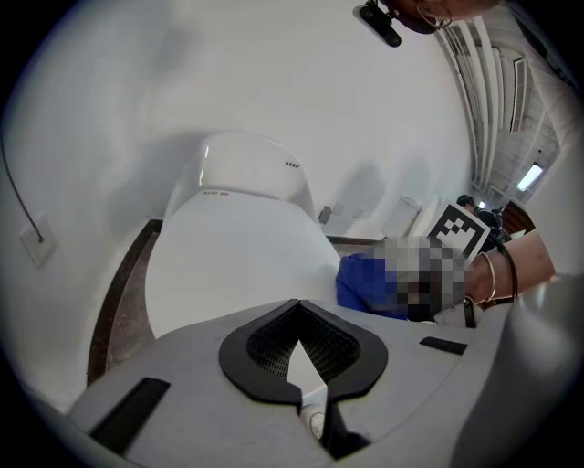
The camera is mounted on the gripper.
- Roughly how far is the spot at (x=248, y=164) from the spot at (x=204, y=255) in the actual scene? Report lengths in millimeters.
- 318mm
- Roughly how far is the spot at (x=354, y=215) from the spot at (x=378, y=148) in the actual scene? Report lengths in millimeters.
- 578mm
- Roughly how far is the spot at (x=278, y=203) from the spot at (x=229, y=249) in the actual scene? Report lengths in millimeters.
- 235mm
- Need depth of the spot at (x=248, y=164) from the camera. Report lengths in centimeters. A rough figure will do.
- 39cm
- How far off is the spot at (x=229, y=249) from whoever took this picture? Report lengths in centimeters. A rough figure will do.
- 23cm
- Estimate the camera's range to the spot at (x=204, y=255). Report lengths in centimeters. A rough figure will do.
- 20cm
